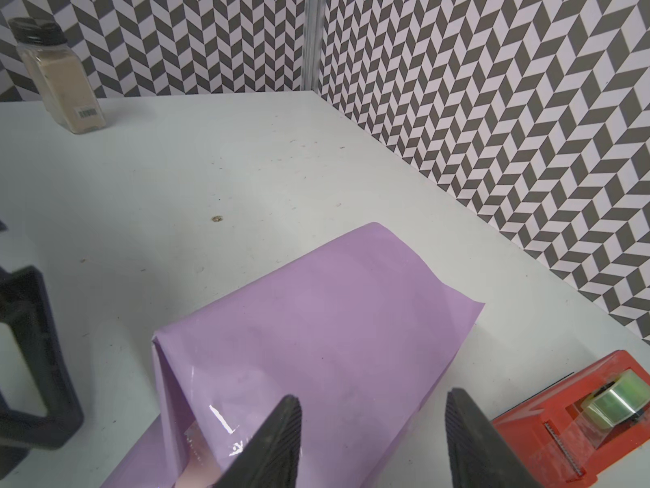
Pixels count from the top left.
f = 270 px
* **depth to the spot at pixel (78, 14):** 48.0cm
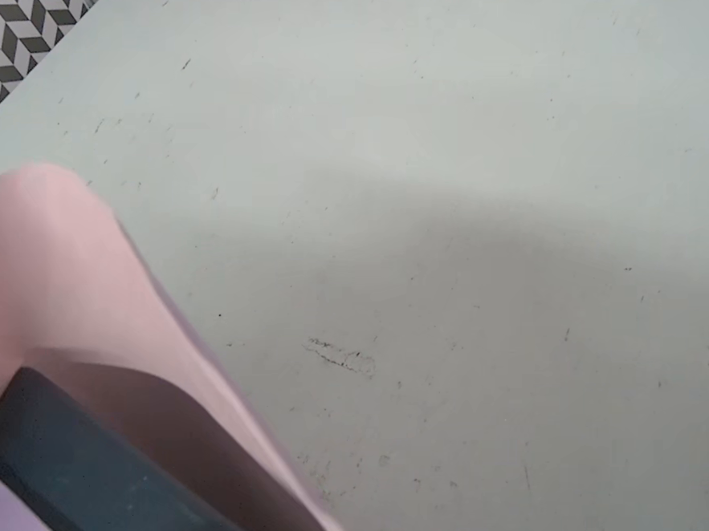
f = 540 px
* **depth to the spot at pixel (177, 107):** 44.0cm
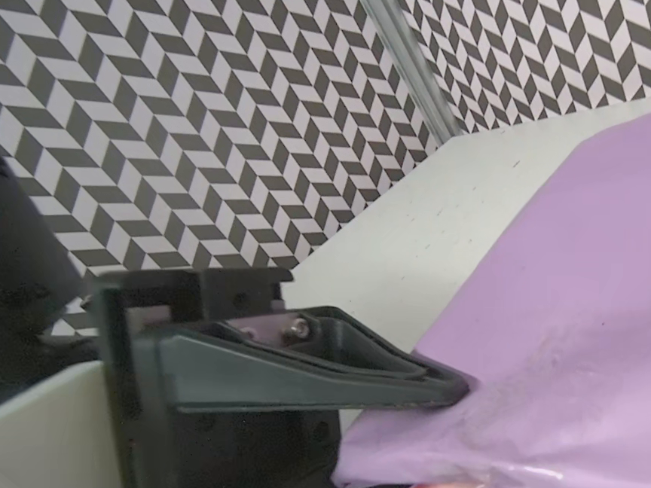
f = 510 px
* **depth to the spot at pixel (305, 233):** 76.0cm
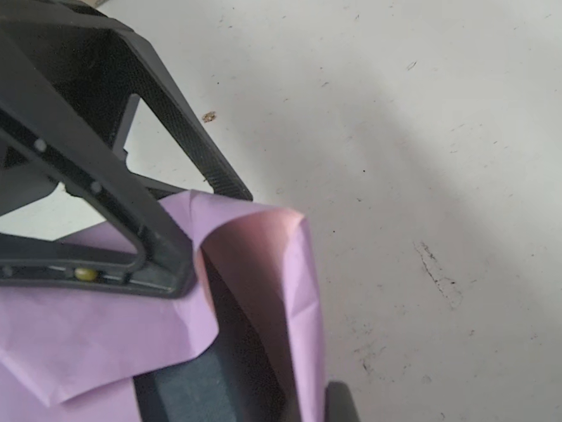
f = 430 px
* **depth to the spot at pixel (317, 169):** 29.5cm
